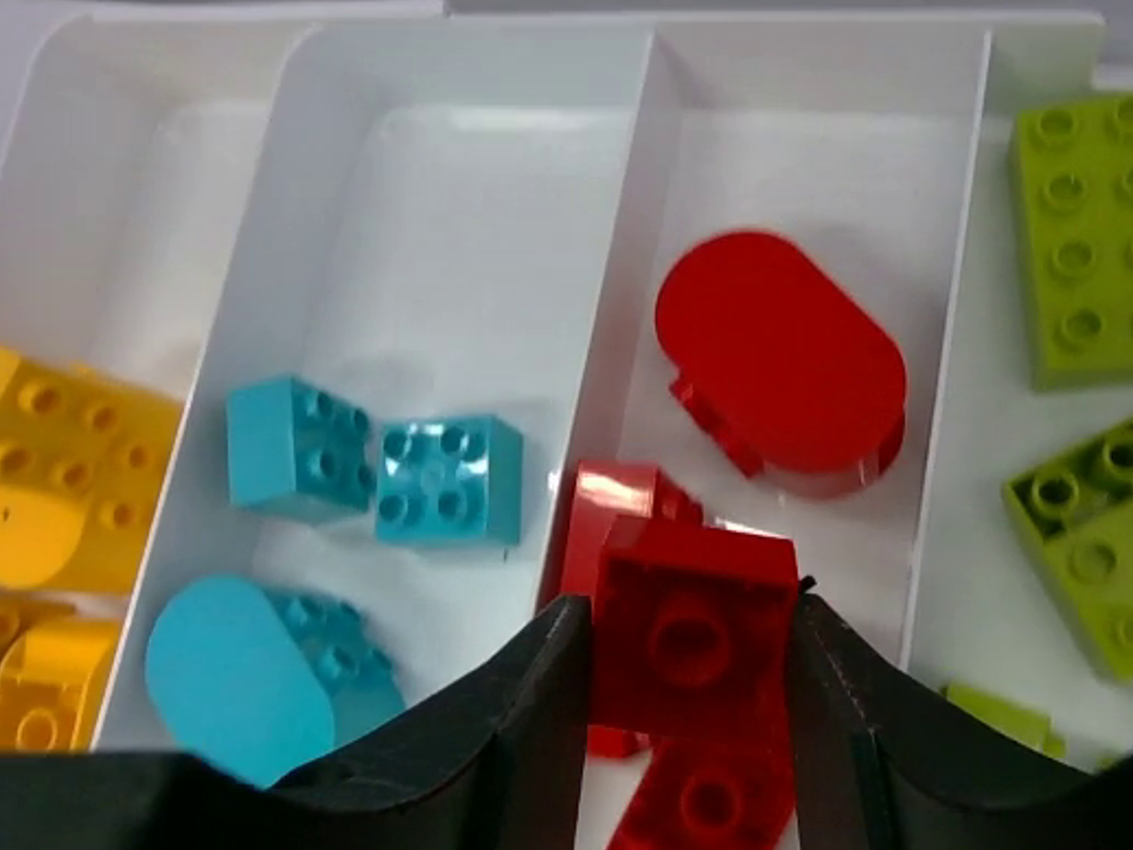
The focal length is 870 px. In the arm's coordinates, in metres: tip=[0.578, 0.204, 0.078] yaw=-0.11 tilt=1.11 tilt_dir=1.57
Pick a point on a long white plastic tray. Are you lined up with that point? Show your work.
Long white plastic tray: at (481, 189)
Spot straight below the gripper: (685, 612)
Gap right in the image ≈ -0.074 m
Gap up in the image ≈ 0.129 m
Image right, in the arm's axes = (cos(yaw), sin(yaw)) = (cos(-0.11), sin(-0.11)) = (0.994, -0.110)
Image up, in the arm's axes = (-sin(yaw), cos(yaw)) = (0.110, 0.994)
Move = gap right * image right + gap up * image up = -0.074 * (0.994, -0.110) + 0.129 * (0.110, 0.994) = (-0.059, 0.136) m
Goal = tip + move = (0.578, 0.204) + (-0.059, 0.136) = (0.519, 0.340) m
Distance to move = sqrt((-0.059)^2 + 0.136^2) = 0.148 m
Lined up (within 0.02 m)? 0.148 >= 0.02, so no
